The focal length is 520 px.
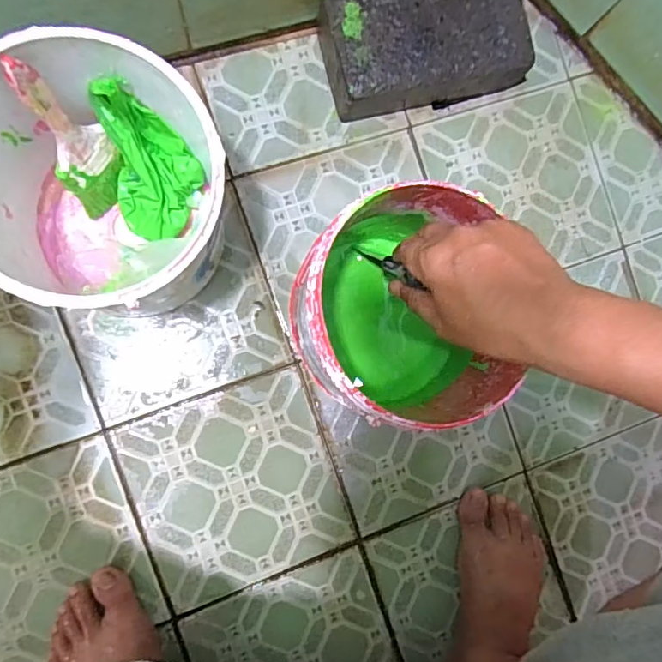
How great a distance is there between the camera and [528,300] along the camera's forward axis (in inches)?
11.89

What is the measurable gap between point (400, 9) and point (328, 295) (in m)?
0.290

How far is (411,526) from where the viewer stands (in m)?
0.566

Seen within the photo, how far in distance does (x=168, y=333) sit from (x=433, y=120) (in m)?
0.374

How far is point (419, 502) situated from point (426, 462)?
0.045m

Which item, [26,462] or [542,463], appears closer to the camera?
[26,462]

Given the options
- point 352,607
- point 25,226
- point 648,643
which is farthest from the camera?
point 352,607

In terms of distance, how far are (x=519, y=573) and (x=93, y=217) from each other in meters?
0.563

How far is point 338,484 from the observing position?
0.558 meters

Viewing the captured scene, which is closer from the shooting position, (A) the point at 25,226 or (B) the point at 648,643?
(B) the point at 648,643

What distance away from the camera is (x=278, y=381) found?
554mm

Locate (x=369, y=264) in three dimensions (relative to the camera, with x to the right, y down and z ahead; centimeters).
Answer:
(4.1, -6.9, 55.5)

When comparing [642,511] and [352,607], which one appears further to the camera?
[642,511]

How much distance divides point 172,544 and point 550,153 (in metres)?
0.603

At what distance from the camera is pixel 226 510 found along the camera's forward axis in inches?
21.24

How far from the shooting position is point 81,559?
517 mm

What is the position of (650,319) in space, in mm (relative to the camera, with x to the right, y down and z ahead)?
(172, -6, 280)

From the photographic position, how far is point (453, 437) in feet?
1.897

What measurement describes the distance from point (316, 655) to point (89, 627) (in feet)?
0.762

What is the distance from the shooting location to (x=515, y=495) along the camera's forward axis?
0.585 m

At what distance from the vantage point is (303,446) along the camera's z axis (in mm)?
554

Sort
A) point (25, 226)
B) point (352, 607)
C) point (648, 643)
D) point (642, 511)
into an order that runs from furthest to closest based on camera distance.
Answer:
point (642, 511) → point (352, 607) → point (25, 226) → point (648, 643)

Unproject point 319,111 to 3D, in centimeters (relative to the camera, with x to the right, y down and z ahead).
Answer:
(-1.2, -23.5, 57.4)
